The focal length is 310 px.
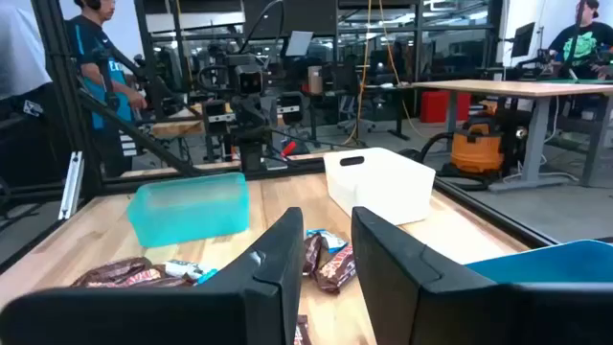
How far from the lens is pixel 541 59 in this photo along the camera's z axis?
12.035ft

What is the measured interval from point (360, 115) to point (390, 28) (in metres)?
1.315

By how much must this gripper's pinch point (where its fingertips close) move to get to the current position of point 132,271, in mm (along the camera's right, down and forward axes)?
(-229, 109, 283)

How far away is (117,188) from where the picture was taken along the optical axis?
0.715 meters

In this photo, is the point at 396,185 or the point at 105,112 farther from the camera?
the point at 105,112

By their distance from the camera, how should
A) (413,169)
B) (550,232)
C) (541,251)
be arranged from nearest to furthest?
(541,251), (413,169), (550,232)

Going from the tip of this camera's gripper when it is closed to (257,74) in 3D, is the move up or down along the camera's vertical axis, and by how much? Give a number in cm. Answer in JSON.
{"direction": "up", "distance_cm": 19.4}

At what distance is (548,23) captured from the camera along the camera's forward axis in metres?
3.879

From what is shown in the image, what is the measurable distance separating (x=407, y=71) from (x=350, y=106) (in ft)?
3.273

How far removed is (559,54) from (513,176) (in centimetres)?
182.7

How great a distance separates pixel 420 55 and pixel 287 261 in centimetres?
513.8

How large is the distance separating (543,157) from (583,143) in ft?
1.435

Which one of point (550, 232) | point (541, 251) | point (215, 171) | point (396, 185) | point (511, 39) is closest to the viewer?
point (541, 251)

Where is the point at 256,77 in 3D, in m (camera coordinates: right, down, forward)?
(-0.090, -0.170, 0.569)

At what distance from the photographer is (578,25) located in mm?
3389

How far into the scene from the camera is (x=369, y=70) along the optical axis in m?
4.686

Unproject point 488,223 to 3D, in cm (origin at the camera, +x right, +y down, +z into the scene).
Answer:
(29.4, 8.5, 49.8)

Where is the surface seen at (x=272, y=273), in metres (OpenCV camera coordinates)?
(-0.007, 0.021, 0.062)

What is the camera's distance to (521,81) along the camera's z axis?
3.336 meters

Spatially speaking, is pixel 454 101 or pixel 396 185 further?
pixel 454 101

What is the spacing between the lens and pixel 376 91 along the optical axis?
4717mm

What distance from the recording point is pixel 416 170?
545mm

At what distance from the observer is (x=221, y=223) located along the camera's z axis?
50.1cm

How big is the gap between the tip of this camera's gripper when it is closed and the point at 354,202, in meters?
0.400

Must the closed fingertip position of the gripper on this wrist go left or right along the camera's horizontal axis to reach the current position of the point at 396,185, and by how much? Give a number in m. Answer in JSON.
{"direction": "right", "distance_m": 0.127}

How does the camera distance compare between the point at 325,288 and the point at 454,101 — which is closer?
the point at 325,288

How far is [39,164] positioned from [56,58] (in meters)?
2.801
